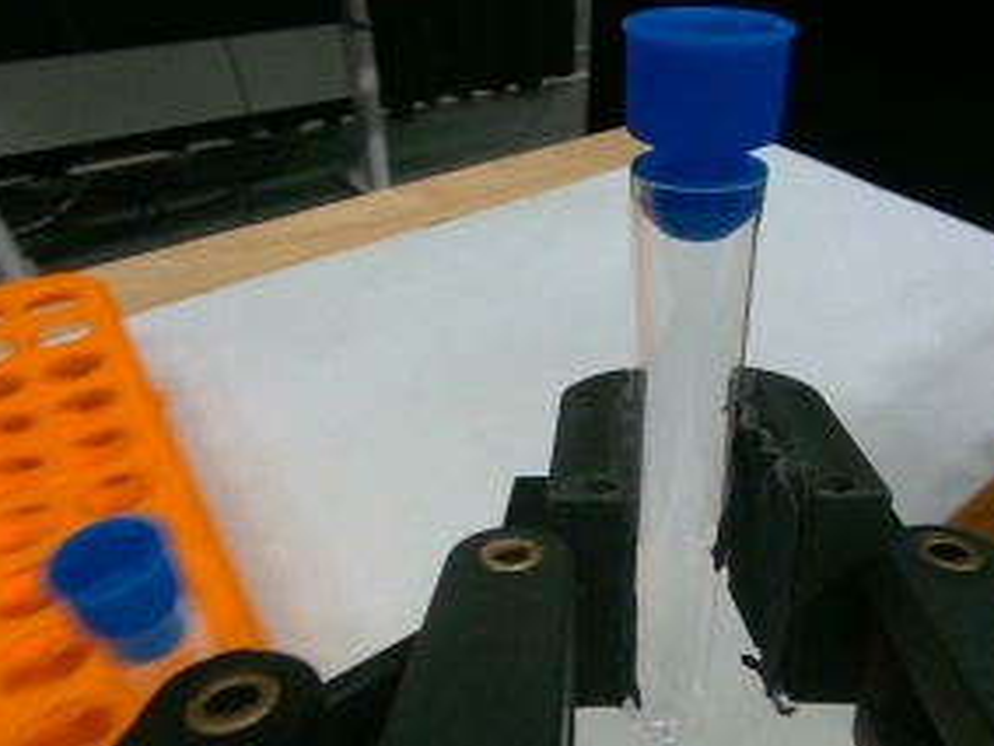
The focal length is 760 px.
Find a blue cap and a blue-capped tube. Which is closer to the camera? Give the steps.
Blue cap: at (110, 569), depth ≈ 11.0 cm
Blue-capped tube: at (708, 50), depth ≈ 5.7 cm
Compare the depths: 5.7 < 11.0
Answer: blue-capped tube
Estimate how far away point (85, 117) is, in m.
1.388
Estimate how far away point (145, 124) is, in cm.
145.9
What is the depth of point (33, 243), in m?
1.544
